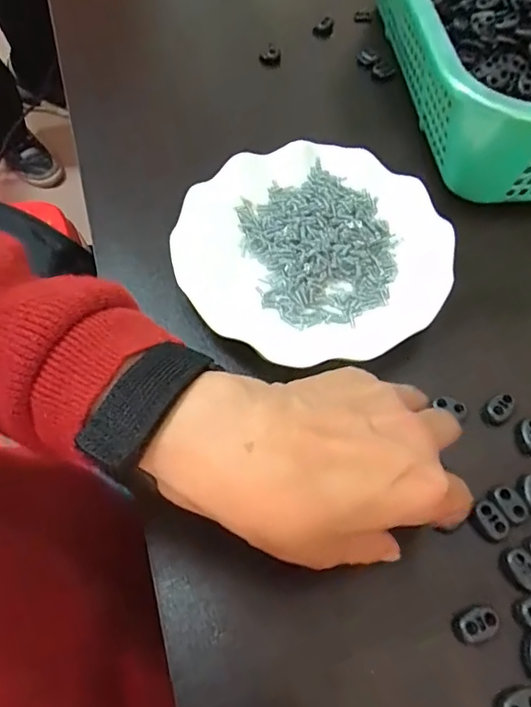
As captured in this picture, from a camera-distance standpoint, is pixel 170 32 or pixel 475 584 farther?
pixel 170 32

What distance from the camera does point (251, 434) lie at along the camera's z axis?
0.583 feet

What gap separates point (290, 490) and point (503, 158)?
288mm

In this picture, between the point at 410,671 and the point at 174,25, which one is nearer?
the point at 410,671

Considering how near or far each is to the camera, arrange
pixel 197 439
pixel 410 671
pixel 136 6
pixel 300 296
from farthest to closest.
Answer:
pixel 136 6 → pixel 300 296 → pixel 410 671 → pixel 197 439

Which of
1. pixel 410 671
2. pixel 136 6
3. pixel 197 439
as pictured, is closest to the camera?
pixel 197 439

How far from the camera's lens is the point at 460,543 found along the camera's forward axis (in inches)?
10.61

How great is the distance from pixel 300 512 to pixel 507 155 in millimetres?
290

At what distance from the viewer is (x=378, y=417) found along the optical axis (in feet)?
0.641

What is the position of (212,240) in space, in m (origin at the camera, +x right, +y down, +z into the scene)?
(-0.036, -0.077, 0.348)

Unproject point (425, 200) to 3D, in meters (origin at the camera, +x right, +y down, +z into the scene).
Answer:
(0.112, -0.108, 0.357)

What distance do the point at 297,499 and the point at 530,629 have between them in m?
0.157

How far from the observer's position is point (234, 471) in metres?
0.175

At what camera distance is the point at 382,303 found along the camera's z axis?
0.332 m

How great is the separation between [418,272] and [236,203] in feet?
0.451

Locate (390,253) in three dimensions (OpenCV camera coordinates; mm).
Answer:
(86, -69, 350)

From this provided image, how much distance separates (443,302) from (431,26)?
16.8 centimetres

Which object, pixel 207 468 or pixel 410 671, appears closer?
pixel 207 468

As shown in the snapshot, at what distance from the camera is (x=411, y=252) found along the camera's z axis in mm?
346

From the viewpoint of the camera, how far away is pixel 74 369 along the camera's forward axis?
182mm

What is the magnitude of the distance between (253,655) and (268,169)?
12.27 inches

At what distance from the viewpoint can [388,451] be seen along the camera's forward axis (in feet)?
0.620

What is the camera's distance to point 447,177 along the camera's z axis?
0.382 m
